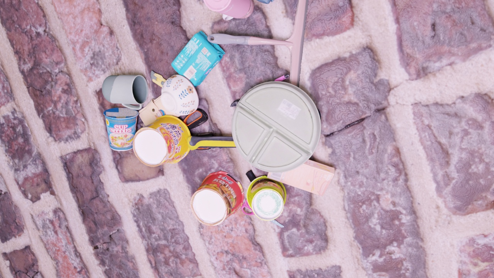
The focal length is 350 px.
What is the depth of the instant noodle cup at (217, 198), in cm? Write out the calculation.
Edges: (233, 178), (200, 222)
Actual size across the view ≈ 15.5 cm
Apparent size = √((233 - 200)² + (222 - 178)²) = 55 px
Distance = focal length · actual size / apparent size = 350 · 15.5 / 55 = 98.6 cm
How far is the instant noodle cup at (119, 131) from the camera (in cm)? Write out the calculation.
Edges: (120, 107), (120, 151)
Actual size across the view ≈ 13.0 cm
Apparent size = 151 - 107 = 44 px
Distance = focal length · actual size / apparent size = 350 · 13.0 / 44 = 103.4 cm
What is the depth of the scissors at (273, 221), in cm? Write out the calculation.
Edges: (243, 201), (283, 227)
Actual size across the view ≈ 13.6 cm
Apparent size = √((283 - 243)² + (227 - 201)²) = 48 px
Distance = focal length · actual size / apparent size = 350 · 13.6 / 48 = 99.2 cm
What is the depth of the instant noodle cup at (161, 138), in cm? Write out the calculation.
Edges: (133, 138), (190, 138)
Actual size across the view ≈ 15.9 cm
Apparent size = 190 - 133 = 57 px
Distance = focal length · actual size / apparent size = 350 · 15.9 / 57 = 97.6 cm
